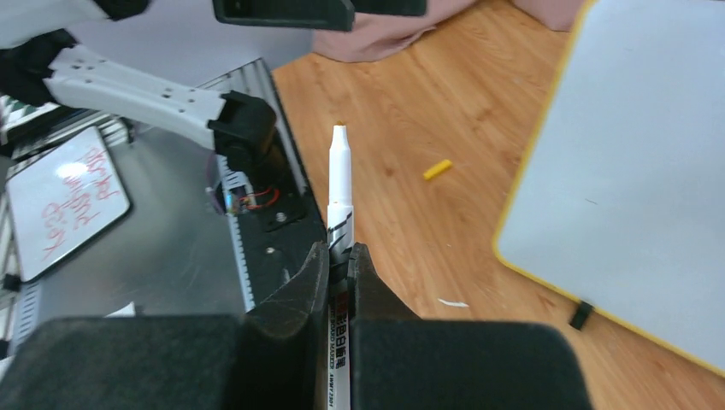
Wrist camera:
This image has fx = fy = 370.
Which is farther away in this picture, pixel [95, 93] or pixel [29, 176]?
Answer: pixel [29, 176]
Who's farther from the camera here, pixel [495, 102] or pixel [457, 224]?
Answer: pixel [495, 102]
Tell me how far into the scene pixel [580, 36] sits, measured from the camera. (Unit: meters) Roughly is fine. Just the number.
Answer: 0.30
